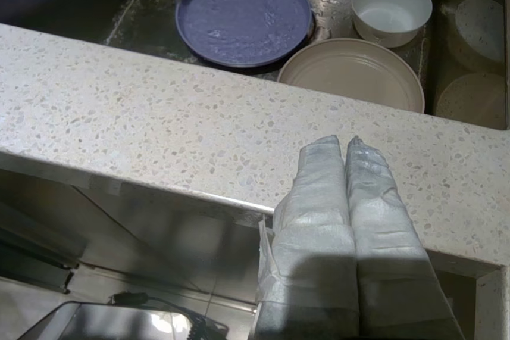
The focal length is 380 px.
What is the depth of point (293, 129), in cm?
25.7
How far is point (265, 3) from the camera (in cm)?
58.4
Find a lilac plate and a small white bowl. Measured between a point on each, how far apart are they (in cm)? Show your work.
Lilac plate: pixel (243, 15), depth ≈ 57.2 cm
Small white bowl: pixel (391, 8), depth ≈ 60.0 cm
Difference in the image plane ≈ 23.0 cm
Depth difference = 60.0 - 57.2 = 2.8 cm
Distance = √(difference in the image plane² + depth difference²) = √(23.0² + 2.8²) = 23.2 cm
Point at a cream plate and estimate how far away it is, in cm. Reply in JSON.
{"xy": [350, 72], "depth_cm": 54.5}
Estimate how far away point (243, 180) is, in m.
0.24
